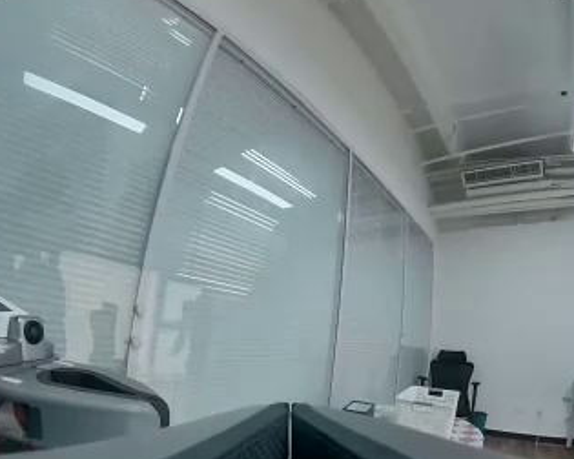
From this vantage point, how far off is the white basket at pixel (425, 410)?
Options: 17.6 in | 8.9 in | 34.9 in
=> 34.9 in
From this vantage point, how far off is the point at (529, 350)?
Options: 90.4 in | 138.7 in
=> 90.4 in
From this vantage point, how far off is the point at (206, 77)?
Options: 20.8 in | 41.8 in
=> 41.8 in
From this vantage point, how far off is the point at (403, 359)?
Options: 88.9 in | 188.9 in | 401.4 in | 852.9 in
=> 88.9 in
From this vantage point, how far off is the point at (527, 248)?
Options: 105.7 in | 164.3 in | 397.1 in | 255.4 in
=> 105.7 in
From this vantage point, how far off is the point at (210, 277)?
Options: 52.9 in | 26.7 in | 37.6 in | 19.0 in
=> 37.6 in
